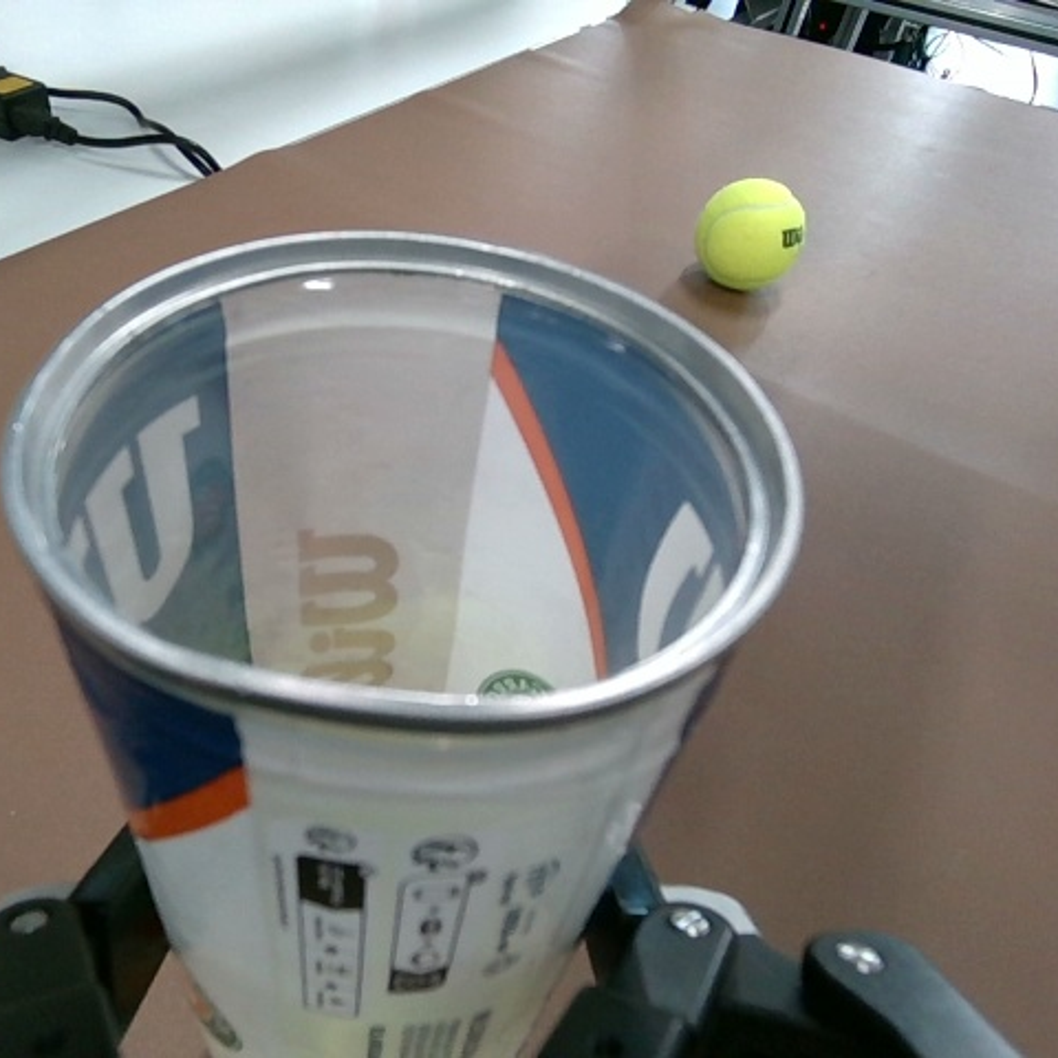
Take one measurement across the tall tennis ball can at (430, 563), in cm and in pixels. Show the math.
Physical size ~ 10.8 cm
Edge pixels: (305, 236), (575, 942)
Size in the image = sqrt((575 - 305)**2 + (942 - 236)**2) = 756 px
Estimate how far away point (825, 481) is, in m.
0.430
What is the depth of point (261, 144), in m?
0.660
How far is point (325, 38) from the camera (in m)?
0.863
